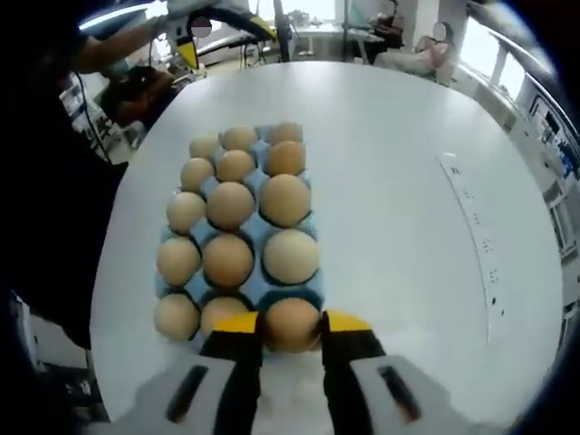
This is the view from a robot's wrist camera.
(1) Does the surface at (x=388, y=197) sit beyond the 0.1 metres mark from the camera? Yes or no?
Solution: yes
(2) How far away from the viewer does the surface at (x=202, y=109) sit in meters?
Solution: 0.320 metres
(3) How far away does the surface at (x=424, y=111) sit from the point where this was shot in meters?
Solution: 0.287 metres
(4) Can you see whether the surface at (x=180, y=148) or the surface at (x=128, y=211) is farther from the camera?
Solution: the surface at (x=180, y=148)
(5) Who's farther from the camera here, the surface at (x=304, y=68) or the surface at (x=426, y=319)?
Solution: the surface at (x=304, y=68)
